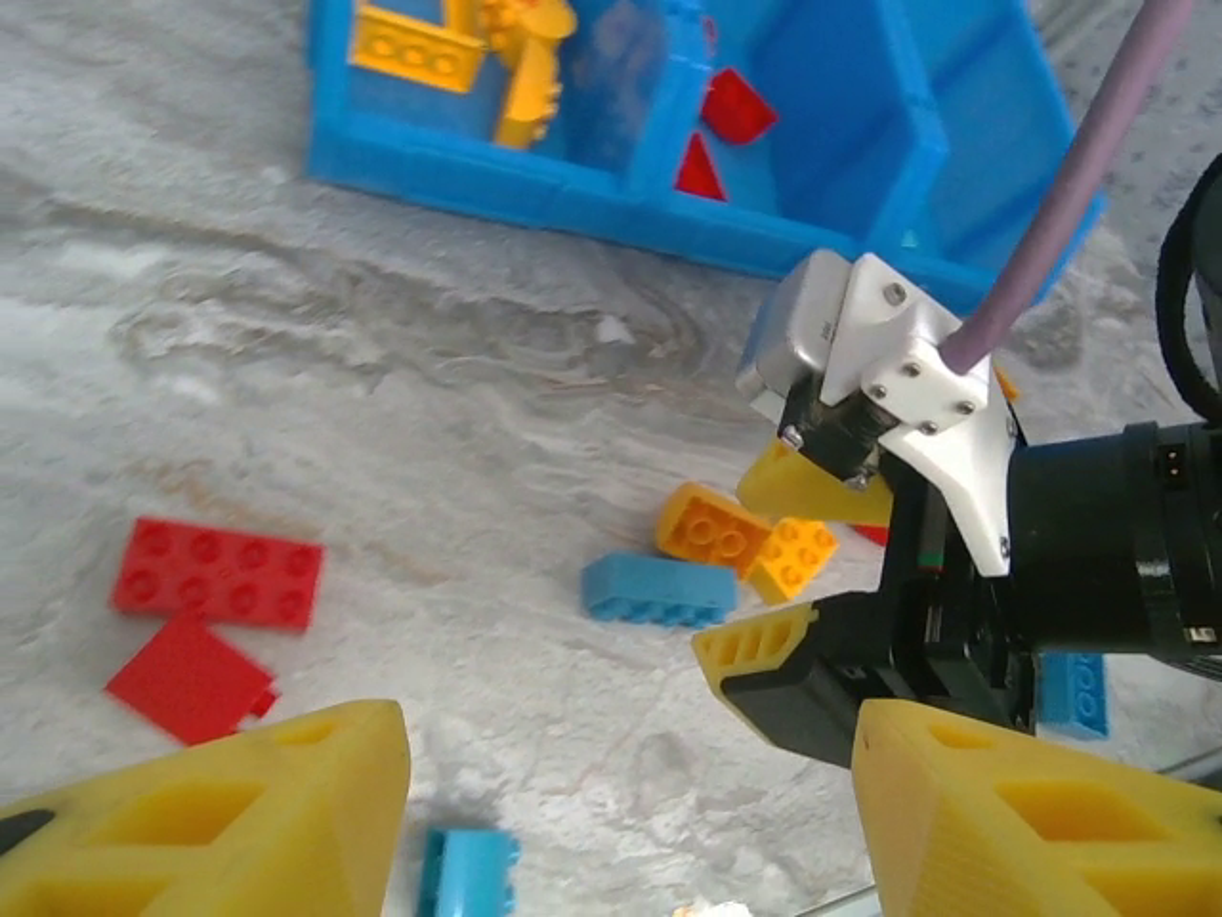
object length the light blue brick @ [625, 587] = 7 cm
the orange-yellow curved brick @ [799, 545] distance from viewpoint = 38 cm
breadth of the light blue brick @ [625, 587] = 3 cm
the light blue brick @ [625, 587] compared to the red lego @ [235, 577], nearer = The red lego
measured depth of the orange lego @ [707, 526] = 35 cm
